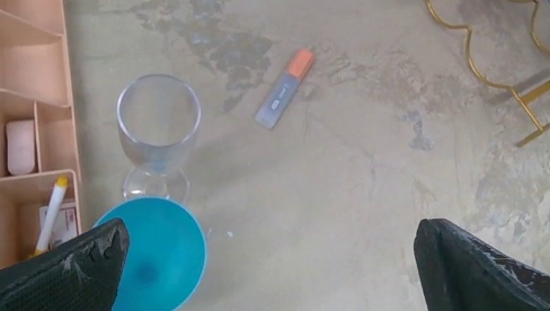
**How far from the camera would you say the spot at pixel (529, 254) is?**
Looks like 0.599m.

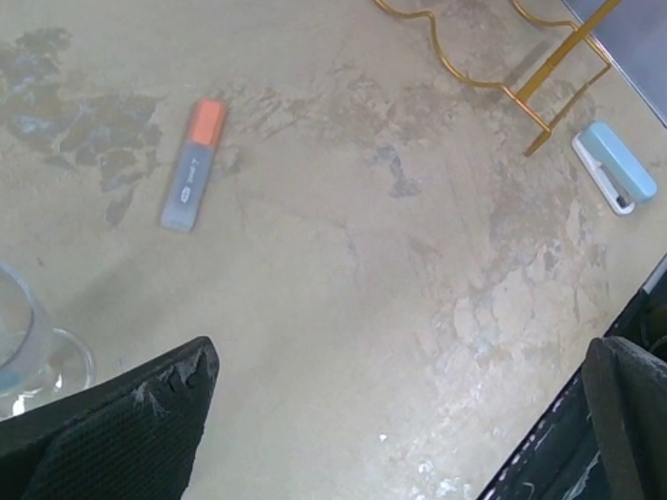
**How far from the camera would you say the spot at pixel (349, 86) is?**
Looks like 0.599m.

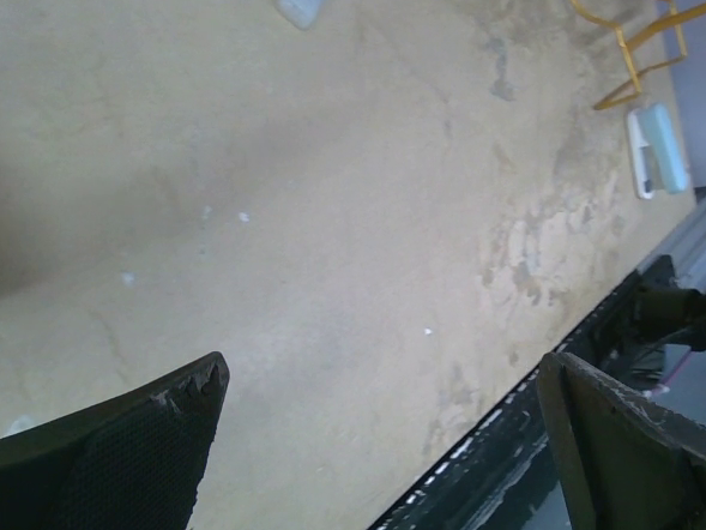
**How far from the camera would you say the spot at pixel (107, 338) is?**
Looks like 0.278m.

